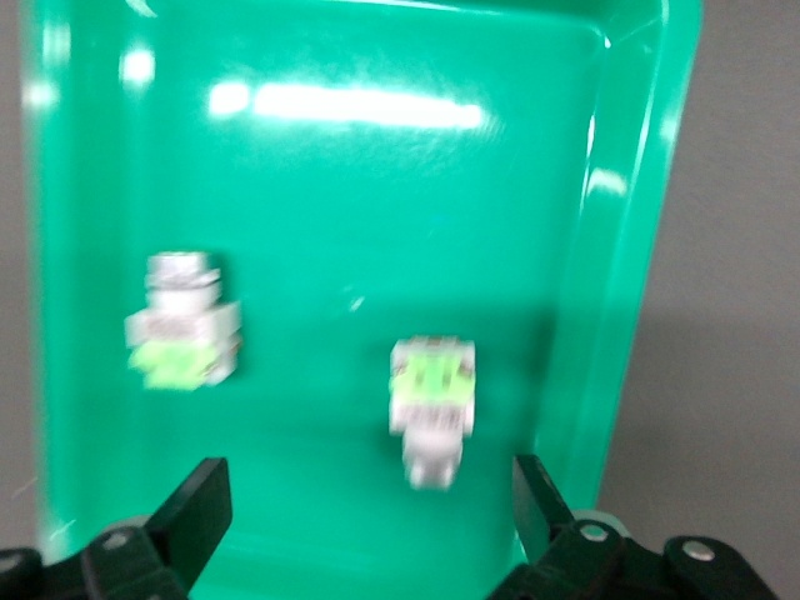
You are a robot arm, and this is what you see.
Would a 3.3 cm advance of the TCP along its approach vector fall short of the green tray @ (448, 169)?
yes

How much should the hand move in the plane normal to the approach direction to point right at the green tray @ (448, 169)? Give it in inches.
right by 1.2; up by 4.7

